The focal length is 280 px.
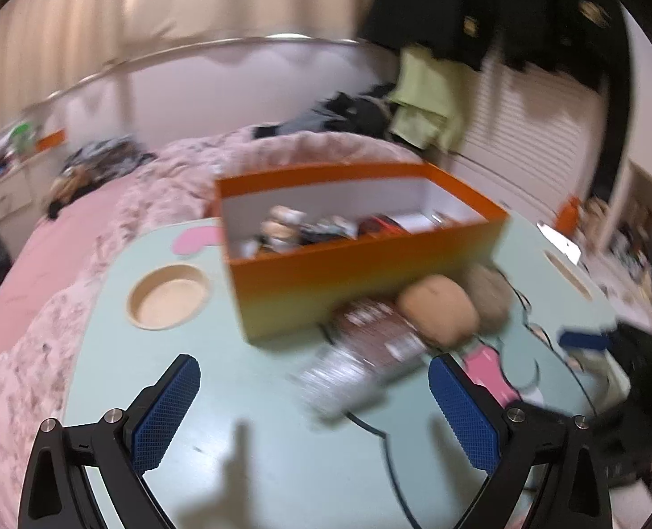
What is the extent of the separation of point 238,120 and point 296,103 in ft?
1.010

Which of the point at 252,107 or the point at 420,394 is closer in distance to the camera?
the point at 420,394

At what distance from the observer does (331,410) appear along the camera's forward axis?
12.2 cm

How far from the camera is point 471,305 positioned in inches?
6.66

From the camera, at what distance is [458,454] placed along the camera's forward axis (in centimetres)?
11.3

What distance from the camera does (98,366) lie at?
137 millimetres

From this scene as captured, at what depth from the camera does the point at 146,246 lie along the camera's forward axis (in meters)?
0.252

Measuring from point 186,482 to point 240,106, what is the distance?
143.8 centimetres

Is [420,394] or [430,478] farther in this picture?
[420,394]

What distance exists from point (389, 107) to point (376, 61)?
0.401 metres

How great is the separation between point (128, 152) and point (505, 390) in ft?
4.896

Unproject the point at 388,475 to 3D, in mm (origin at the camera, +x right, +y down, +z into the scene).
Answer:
(33, 107, 107)

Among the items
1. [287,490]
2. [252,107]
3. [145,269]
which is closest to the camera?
[287,490]

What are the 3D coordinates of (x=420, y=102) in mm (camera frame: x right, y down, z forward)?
(388, -663, 933)

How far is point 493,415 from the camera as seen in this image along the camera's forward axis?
0.200 ft

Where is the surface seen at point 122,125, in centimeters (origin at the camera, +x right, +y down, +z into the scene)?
(-99.9, -71.6, 96.1)

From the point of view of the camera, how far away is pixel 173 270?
0.745 feet

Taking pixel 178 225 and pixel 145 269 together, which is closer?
pixel 145 269

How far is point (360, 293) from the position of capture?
18.2 centimetres

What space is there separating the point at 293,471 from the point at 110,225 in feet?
2.339

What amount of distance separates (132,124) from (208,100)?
1.346 feet

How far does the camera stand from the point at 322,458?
115mm

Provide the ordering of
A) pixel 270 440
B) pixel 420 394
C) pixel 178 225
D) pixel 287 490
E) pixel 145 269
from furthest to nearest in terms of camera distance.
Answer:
pixel 178 225 > pixel 145 269 > pixel 420 394 > pixel 270 440 > pixel 287 490
